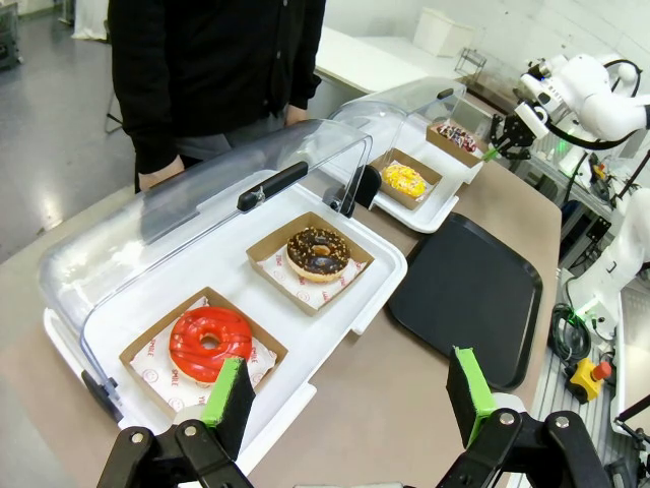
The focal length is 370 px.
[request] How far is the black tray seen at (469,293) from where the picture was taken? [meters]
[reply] 0.600
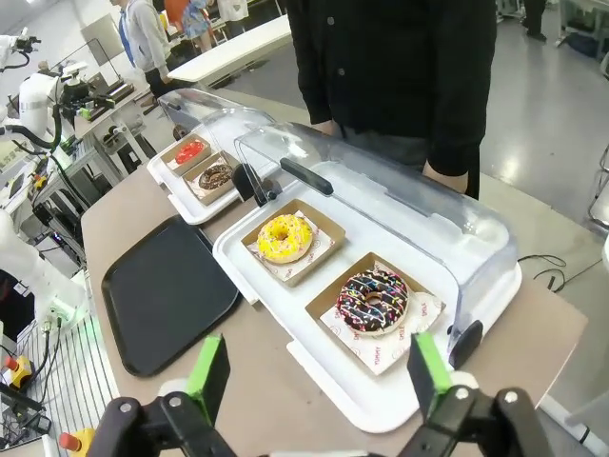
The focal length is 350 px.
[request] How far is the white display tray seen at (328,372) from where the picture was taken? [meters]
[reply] 0.416
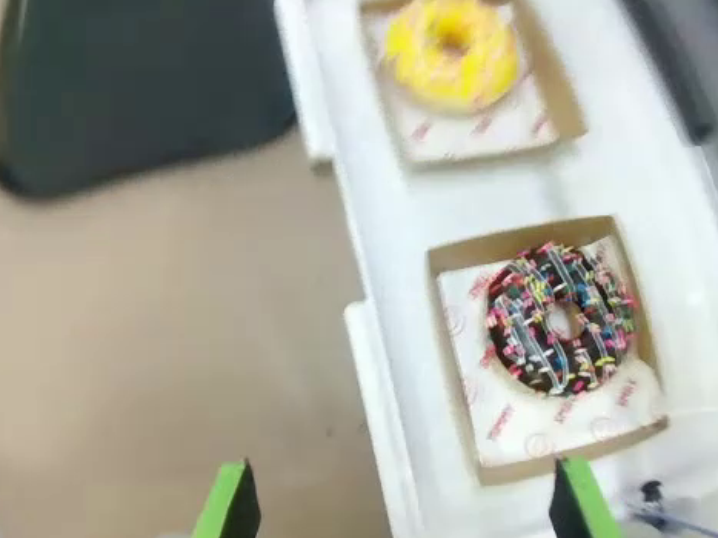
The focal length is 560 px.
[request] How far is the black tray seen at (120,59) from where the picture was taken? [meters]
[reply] 0.366
